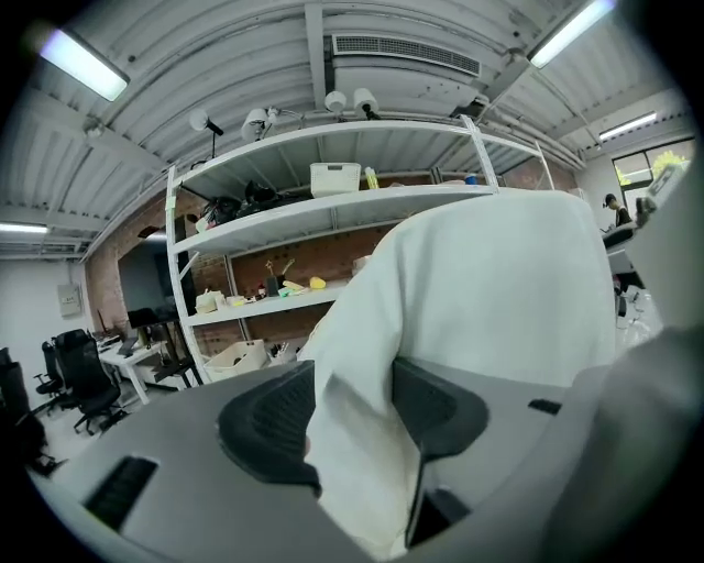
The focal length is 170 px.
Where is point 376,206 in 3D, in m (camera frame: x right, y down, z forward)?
(0.136, -0.402, 0.841)

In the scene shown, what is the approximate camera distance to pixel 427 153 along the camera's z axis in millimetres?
1004

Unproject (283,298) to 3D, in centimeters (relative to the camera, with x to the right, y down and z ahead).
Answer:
(-30.6, 7.9, 71.2)

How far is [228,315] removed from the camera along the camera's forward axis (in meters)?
0.696

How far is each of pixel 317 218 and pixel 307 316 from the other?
2.757 feet

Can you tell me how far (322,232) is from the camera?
1294 millimetres

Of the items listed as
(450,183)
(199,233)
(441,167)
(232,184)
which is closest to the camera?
(199,233)

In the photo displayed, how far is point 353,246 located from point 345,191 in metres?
0.657

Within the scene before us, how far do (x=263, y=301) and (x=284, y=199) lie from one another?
0.510m

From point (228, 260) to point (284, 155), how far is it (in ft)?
3.172

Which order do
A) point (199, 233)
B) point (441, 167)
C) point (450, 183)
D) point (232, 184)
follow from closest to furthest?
point (199, 233) → point (450, 183) → point (232, 184) → point (441, 167)

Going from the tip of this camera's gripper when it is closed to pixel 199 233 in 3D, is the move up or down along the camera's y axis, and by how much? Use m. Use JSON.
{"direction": "up", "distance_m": 0.298}

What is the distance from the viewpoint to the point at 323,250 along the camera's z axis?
134.2 cm

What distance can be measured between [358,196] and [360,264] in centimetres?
34.2

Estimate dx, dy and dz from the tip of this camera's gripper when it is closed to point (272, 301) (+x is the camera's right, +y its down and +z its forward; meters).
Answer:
(-0.364, 0.041, 0.592)

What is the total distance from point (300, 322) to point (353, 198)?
1083 mm

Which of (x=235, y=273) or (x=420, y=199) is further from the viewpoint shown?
(x=235, y=273)

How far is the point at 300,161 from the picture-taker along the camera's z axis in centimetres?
90.8

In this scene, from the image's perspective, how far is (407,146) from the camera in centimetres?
91.6

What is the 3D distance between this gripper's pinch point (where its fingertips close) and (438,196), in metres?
0.960

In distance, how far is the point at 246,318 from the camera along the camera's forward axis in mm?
1322

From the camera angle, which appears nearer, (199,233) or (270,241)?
(199,233)

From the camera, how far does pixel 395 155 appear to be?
3.351 ft

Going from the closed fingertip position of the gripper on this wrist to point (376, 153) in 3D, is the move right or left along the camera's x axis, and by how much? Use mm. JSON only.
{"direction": "right", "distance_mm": 166}

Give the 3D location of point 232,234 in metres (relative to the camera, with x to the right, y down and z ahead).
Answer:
(-0.613, -0.239, 0.735)

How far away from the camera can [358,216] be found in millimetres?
1021
